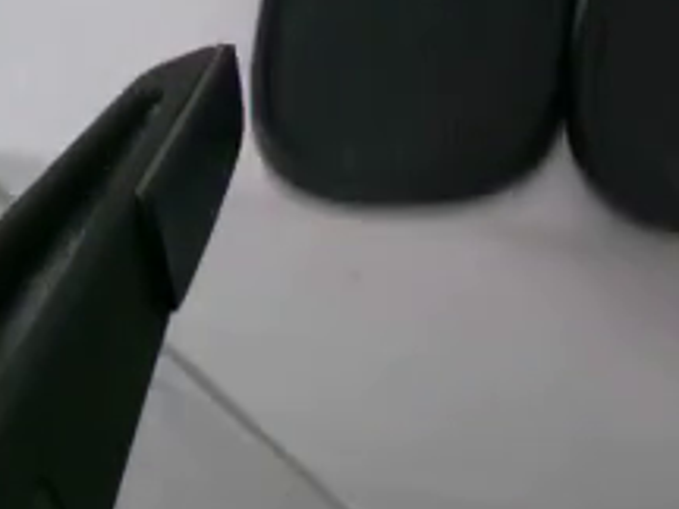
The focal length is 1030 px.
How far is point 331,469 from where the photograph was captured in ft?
2.00

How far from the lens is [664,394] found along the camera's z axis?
364 millimetres

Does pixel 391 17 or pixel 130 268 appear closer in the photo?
pixel 130 268

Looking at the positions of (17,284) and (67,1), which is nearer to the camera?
(17,284)

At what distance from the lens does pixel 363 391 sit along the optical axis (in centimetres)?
44.0

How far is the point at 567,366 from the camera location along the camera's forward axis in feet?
1.17

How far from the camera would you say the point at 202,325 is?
0.40 m

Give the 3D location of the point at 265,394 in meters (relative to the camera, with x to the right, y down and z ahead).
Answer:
(-0.029, 0.060, 0.475)

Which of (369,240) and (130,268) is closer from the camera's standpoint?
(130,268)

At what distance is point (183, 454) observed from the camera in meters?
1.14

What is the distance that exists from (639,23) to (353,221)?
3.69 inches

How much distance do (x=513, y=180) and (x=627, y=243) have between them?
35 mm

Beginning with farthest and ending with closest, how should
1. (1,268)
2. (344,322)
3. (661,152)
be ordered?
(344,322)
(661,152)
(1,268)

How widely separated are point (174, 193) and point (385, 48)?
161 mm

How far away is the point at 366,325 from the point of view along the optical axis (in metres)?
0.36

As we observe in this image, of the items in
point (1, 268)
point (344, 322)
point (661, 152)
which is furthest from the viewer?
point (344, 322)

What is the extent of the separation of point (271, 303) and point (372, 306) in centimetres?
3.6

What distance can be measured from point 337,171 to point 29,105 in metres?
0.09

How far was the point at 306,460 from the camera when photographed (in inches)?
23.32

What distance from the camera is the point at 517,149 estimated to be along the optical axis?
25.2 cm

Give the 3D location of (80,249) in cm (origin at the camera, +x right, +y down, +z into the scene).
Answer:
(-2.2, -0.1, 9.7)

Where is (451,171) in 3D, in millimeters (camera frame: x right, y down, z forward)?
(28, -21, 254)

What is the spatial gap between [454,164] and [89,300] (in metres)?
0.17
